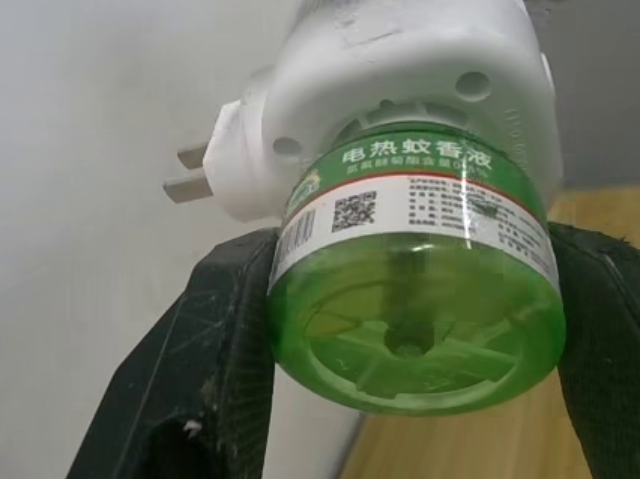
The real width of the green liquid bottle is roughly 3.7 centimetres.
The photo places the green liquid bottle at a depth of 7.3 centimetres.
